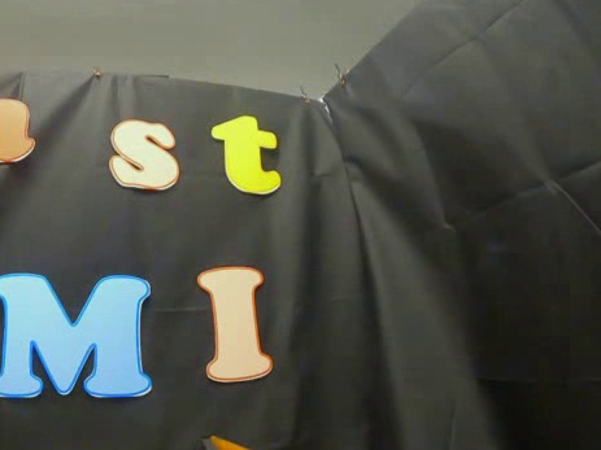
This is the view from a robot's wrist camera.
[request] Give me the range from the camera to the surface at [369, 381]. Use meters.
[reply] 0.893 meters
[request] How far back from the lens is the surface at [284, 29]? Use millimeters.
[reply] 2289 millimeters
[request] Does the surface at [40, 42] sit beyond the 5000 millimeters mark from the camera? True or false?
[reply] false
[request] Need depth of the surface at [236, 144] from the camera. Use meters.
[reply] 1.152 meters
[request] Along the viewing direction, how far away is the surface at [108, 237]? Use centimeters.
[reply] 85.2 centimeters
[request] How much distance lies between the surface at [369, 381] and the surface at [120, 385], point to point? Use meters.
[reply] 0.555 meters
